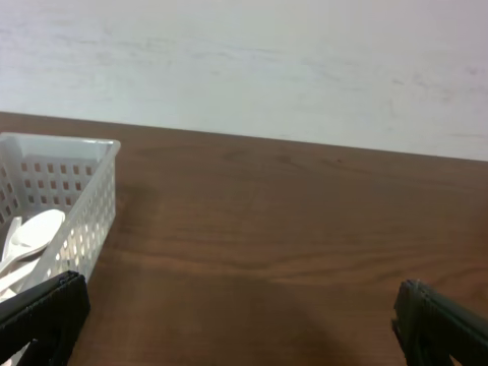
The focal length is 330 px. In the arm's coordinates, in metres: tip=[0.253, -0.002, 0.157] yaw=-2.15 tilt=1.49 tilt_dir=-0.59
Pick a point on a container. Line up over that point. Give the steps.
Container: pixel (33, 173)
Spot straight below the gripper: below the image
Error right in the image ≈ -0.191 m
Error up in the image ≈ 0.206 m
Image right, in the arm's axes = (cos(yaw), sin(yaw)) = (cos(-2.15), sin(-2.15)) = (-0.547, -0.837)
Image up, in the arm's axes = (-sin(yaw), cos(yaw)) = (0.837, -0.547)
Move = error right × image right + error up × image up = -0.191 × (-0.547, -0.837) + 0.206 × (0.837, -0.547) = (0.277, 0.047) m
Goal = tip + move = (0.253, -0.002) + (0.277, 0.047) = (0.530, 0.045) m
Length of the move = √(0.277² + 0.047²) = 0.281 m
Lined up already (within 0.02 m)? 0.281 ≥ 0.02, so no
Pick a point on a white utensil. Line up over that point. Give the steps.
White utensil: pixel (33, 237)
Spot straight below the gripper: below the image
Error right in the image ≈ -0.163 m
Error up in the image ≈ 0.145 m
Image right, in the arm's axes = (cos(yaw), sin(yaw)) = (cos(-2.15), sin(-2.15)) = (-0.547, -0.837)
Image up, in the arm's axes = (-sin(yaw), cos(yaw)) = (0.837, -0.547)
Move = error right × image right + error up × image up = -0.163 × (-0.547, -0.837) + 0.145 × (0.837, -0.547) = (0.211, 0.057) m
Goal = tip + move = (0.253, -0.002) + (0.211, 0.057) = (0.464, 0.055) m
Length of the move = √(0.211² + 0.057²) = 0.219 m
Lined up already (within 0.02 m)? 0.219 ≥ 0.02, so no
